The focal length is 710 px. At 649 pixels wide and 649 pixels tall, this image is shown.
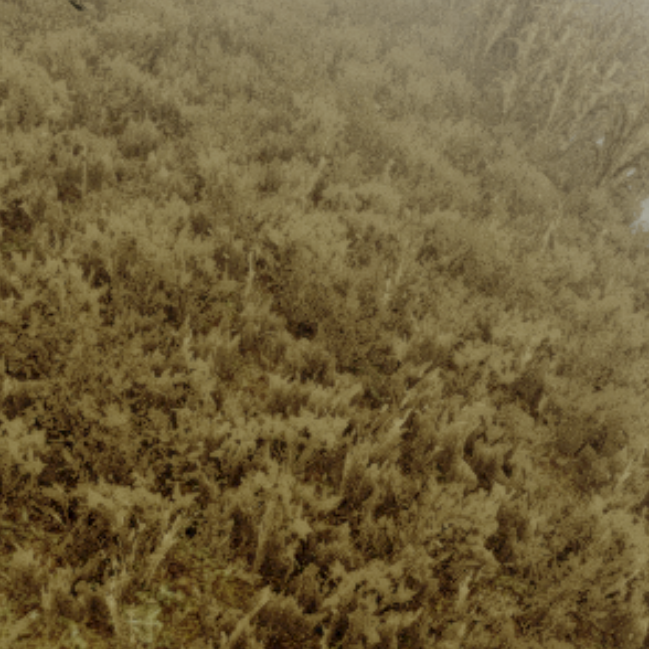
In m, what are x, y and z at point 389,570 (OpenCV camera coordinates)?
(0.33, 1.21, 3.36)

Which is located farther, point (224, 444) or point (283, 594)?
point (224, 444)

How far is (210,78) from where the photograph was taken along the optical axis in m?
7.56

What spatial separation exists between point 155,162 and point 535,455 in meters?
3.89

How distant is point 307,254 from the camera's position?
5082mm

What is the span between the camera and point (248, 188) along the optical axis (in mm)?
5640

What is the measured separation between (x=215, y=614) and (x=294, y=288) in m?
2.67

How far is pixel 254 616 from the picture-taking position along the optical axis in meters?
3.36

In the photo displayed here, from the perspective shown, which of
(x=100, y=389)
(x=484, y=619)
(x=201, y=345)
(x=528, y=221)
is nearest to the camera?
(x=484, y=619)

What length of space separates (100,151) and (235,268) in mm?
1395

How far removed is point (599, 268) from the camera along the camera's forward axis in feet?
23.4

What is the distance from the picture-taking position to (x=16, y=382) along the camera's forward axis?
392cm

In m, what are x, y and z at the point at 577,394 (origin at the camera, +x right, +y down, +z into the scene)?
(1.91, 0.52, 5.04)

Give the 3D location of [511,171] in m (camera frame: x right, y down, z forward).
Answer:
(2.15, -1.72, 7.97)

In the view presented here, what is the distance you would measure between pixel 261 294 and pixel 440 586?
271cm

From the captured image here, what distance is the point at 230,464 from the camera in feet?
13.3

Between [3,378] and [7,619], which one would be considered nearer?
[7,619]

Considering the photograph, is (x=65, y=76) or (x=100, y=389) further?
(x=65, y=76)

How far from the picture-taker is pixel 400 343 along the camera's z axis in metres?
5.08

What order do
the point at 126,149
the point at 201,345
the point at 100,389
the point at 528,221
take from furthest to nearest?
the point at 528,221 > the point at 126,149 > the point at 201,345 > the point at 100,389

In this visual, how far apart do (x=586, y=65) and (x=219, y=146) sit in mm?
5447

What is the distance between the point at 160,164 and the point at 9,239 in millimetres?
1420

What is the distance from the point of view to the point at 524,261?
5965 millimetres
